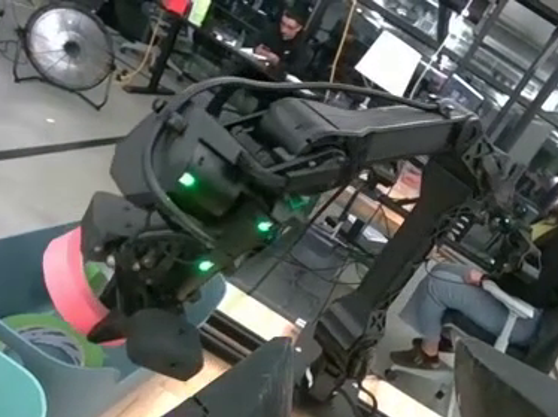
### to reach the pink tape roll do the jaws go right?
no

### How much reach is still needed along the approach axis to get level with the pink tape roll?
270 mm

